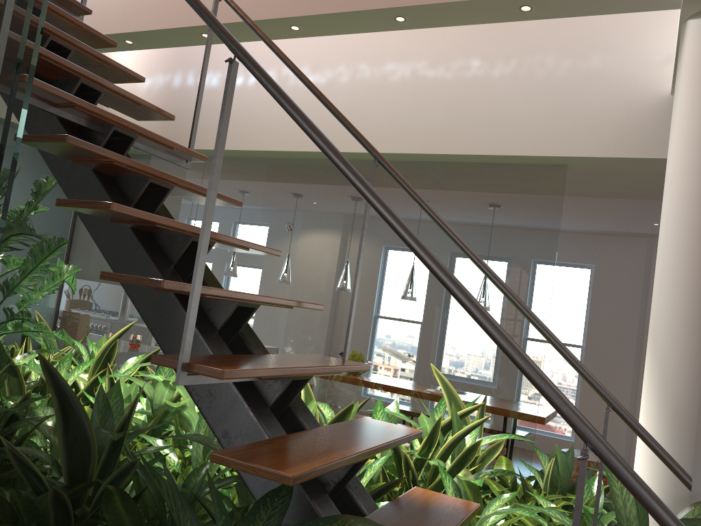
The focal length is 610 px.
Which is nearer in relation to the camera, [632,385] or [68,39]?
[68,39]

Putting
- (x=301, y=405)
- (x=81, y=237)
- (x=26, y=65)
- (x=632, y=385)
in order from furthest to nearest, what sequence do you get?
(x=632, y=385) → (x=81, y=237) → (x=301, y=405) → (x=26, y=65)

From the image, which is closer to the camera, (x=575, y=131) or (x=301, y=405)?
(x=301, y=405)

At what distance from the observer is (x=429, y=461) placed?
2393 mm

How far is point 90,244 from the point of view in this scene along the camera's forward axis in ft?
15.1

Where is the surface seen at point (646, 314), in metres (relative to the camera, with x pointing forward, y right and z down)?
(6.95, 3.39, 0.58)

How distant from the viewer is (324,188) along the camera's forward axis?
379 centimetres

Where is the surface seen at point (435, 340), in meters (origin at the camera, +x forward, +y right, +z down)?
(3.35, 0.47, 0.43)

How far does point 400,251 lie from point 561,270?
4756 millimetres

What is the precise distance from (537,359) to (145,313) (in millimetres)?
2119

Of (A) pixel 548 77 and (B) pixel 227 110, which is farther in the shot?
(A) pixel 548 77

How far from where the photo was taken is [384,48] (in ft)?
11.7

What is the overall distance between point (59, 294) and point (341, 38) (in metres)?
2.87

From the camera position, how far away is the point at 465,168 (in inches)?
135

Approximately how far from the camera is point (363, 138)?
2059 millimetres

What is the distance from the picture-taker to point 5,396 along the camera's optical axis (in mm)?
2785

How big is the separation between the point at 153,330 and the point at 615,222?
5.07 metres

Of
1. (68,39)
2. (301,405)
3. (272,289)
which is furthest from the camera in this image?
(272,289)

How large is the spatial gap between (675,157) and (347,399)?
2152mm

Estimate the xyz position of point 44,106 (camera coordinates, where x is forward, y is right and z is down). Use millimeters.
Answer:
(1807, -910, -466)

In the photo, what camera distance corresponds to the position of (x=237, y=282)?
3969 mm

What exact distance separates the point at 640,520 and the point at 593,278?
5.96 meters

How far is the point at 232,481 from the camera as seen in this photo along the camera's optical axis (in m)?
1.86
